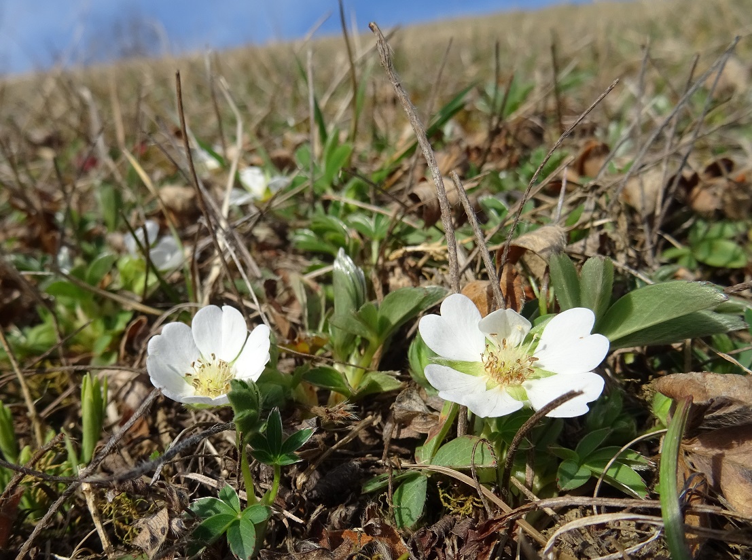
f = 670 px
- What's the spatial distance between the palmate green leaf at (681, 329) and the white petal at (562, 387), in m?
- 0.017 m.
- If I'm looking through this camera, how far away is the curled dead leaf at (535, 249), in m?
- 0.088 m.
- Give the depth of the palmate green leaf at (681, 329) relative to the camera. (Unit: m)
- 0.083 m.
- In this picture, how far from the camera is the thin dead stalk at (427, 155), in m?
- 0.085 m.
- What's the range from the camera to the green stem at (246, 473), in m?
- 0.081 m.
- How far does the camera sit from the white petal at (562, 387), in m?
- 0.079 m.
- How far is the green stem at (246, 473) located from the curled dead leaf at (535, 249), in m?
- 0.046 m.
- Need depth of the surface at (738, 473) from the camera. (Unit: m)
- 0.078 m.
